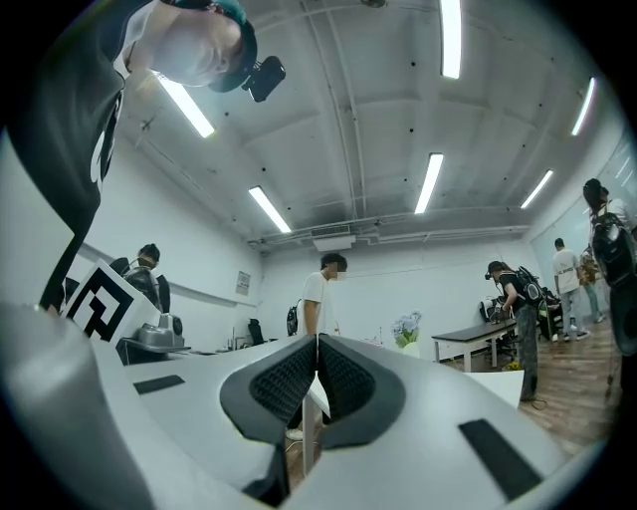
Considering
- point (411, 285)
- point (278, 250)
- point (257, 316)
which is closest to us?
point (411, 285)

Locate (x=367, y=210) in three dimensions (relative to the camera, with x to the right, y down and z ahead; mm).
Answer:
(1161, -1141, 3443)

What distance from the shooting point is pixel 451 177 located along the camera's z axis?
7.742ft

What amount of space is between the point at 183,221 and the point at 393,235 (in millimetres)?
4030

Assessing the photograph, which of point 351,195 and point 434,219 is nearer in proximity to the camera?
point 351,195

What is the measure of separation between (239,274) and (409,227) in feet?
14.09

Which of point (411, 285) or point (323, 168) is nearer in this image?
point (323, 168)

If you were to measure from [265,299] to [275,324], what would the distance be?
0.71 m

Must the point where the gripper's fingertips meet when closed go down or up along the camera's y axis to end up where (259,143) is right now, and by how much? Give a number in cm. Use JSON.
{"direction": "up", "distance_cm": 174.5}

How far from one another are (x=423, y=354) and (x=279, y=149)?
14.993ft

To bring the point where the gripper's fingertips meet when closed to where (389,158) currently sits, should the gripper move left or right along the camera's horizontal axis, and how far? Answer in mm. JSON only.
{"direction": "right", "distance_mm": 1234}

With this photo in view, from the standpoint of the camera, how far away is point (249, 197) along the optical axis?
2.74m

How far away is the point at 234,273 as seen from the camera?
10.293ft

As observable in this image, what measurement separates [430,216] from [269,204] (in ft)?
12.49

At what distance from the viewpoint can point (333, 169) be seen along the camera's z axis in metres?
2.34

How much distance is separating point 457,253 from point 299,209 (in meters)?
3.91

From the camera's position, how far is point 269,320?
11.562 feet

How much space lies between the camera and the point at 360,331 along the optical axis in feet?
9.70

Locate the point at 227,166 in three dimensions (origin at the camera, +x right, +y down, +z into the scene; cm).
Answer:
(-154.9, -153.0, 205.8)

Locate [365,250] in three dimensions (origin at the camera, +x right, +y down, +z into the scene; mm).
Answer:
(1135, -181, 3601)

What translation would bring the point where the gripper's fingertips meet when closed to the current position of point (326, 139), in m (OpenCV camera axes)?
(0.110, -1.743, 1.717)

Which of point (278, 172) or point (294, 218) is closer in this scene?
point (278, 172)

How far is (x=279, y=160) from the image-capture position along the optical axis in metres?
2.13

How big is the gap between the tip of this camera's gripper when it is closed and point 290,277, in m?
3.84

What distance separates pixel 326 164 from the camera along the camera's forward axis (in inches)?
88.89

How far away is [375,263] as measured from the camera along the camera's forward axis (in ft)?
11.21

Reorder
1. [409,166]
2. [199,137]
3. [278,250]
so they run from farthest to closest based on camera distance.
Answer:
[278,250] > [409,166] > [199,137]
